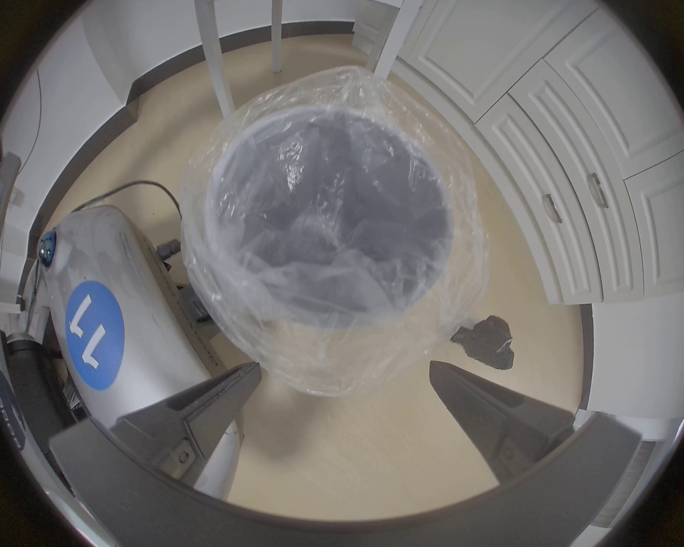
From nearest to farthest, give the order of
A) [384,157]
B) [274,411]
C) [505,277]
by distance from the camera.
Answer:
[384,157] → [274,411] → [505,277]

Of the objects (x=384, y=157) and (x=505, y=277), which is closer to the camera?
(x=384, y=157)

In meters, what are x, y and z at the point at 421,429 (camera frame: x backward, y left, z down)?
(-0.362, -0.204, 0.400)

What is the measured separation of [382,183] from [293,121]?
0.127m

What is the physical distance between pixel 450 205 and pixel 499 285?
0.499 meters

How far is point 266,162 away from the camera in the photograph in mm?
170

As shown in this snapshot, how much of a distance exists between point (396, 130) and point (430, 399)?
537 millimetres

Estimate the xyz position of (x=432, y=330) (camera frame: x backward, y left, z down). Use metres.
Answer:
(-0.399, -0.214, 0.134)

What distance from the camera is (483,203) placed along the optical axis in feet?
1.646

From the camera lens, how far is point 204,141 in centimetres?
35.5

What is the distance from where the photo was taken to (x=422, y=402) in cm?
37.0

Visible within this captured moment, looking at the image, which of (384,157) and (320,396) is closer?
(384,157)

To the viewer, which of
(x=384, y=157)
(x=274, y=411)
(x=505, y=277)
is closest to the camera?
(x=384, y=157)

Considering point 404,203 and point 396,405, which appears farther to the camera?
point 396,405

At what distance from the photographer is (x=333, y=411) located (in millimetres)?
338

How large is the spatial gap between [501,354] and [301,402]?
0.396 meters

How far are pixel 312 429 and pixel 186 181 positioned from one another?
645 mm

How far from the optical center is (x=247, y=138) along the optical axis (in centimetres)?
13.9

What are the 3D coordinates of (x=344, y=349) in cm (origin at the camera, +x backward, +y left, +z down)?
(-35.6, -0.6, 15.3)

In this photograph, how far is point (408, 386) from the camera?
1.215 feet

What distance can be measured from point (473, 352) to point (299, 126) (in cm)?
46.3

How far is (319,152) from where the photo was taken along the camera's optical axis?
0.201 m

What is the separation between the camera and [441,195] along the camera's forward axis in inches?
6.56
